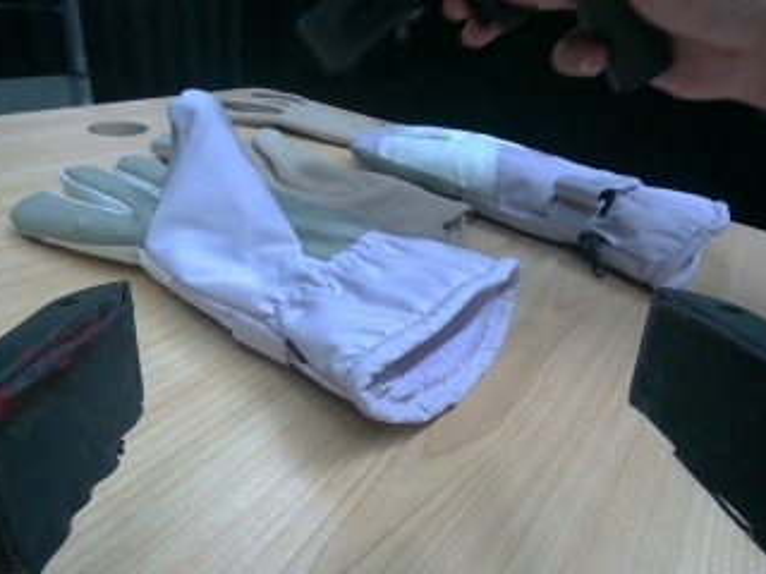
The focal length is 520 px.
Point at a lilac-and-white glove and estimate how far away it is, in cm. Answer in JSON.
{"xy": [642, 228], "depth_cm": 28.5}
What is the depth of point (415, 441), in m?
0.18
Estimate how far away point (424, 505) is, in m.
0.15
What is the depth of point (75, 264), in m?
0.25
